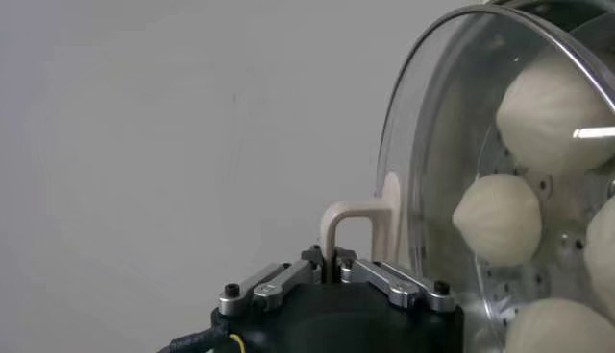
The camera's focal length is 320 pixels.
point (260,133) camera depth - 50.9 centimeters.
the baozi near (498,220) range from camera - 25.1 centimeters.
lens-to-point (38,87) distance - 50.8 centimeters.
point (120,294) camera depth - 54.1 centimeters.
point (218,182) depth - 51.8 centimeters.
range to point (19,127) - 51.4 centimeters.
